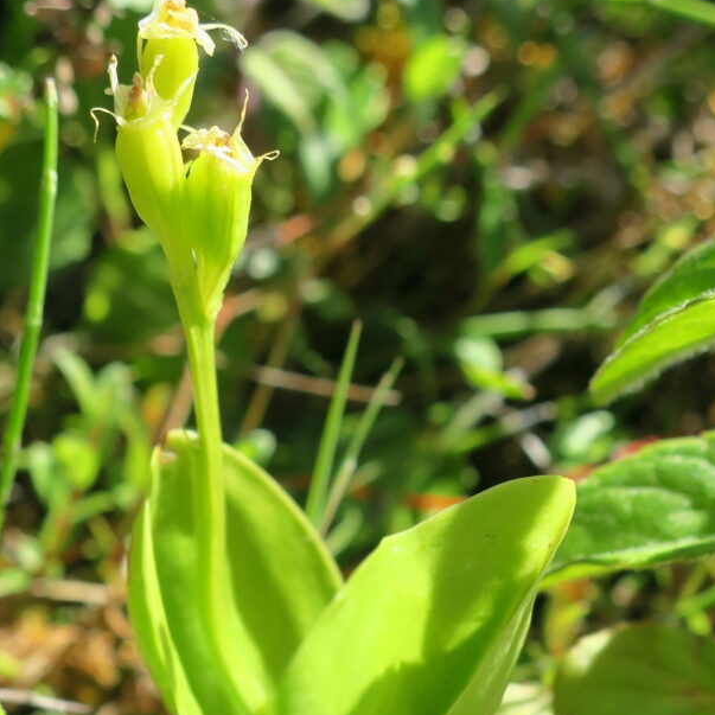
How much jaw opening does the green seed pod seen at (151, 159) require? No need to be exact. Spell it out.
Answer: four millimetres
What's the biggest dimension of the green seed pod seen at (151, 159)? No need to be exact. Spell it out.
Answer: thirteen millimetres
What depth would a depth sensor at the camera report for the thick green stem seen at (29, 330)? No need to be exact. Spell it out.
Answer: one hundred thirty-seven millimetres
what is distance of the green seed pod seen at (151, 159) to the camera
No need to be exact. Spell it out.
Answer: one hundred thirteen millimetres
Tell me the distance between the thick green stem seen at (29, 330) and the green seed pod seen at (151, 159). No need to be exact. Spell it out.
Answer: twenty-nine millimetres
